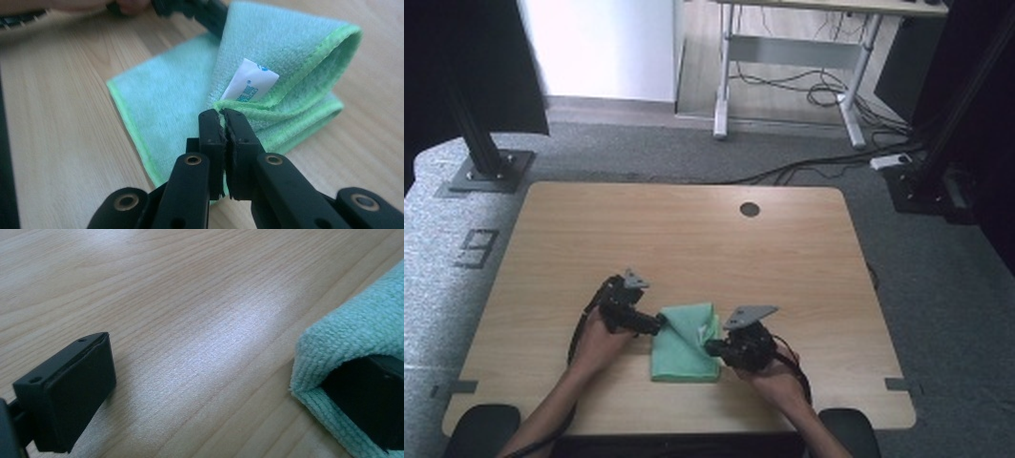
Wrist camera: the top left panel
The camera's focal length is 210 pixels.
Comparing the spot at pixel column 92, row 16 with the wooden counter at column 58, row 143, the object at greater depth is the spot at pixel column 92, row 16.
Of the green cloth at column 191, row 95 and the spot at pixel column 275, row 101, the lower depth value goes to the spot at pixel column 275, row 101.
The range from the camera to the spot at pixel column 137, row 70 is 18.9 cm.
